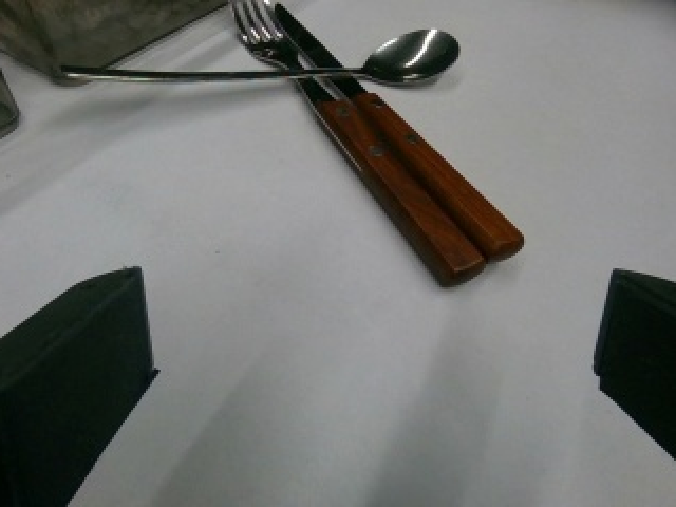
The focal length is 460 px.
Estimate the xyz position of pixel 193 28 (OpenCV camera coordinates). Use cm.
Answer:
(-7.5, -11.6, 23.5)

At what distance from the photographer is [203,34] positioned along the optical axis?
0.233 meters

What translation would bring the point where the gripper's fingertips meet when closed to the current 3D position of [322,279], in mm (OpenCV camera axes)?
(-13, 1, 37)

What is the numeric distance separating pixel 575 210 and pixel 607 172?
37 mm

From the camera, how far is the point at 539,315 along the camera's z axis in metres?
0.156

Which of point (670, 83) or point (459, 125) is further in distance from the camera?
point (670, 83)

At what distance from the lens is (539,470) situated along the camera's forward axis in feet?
0.405

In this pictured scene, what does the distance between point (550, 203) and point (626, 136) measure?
0.083 meters

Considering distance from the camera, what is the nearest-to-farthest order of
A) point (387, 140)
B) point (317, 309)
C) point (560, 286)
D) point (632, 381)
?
point (632, 381) < point (317, 309) < point (560, 286) < point (387, 140)

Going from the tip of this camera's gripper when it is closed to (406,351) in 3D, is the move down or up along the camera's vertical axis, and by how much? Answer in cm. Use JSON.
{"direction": "down", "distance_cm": 2.2}

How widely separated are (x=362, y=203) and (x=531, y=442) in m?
0.097

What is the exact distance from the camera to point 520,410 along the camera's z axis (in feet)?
0.437

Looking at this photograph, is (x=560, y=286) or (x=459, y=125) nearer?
(x=560, y=286)

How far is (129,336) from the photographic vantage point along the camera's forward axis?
0.245 ft

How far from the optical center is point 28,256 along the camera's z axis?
0.140 meters

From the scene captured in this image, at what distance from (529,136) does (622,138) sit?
0.054 metres

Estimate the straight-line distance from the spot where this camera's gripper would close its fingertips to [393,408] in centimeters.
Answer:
3.9

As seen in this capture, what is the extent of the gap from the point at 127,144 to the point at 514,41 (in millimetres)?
238

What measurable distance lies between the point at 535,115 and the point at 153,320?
206 millimetres

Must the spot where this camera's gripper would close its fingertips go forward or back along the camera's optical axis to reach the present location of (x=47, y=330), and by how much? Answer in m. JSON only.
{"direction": "back", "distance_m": 0.053}

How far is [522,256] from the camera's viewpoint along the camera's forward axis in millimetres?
172

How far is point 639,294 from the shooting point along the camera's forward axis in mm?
76

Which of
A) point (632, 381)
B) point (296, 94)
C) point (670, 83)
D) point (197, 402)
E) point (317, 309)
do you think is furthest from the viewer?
point (670, 83)

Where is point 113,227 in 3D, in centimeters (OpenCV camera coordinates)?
(-7.5, -0.9, 15.1)

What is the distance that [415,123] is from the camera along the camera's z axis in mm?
213

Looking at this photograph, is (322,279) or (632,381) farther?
(322,279)

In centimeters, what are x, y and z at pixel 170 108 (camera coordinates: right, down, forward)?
(-7.2, -6.2, 19.3)
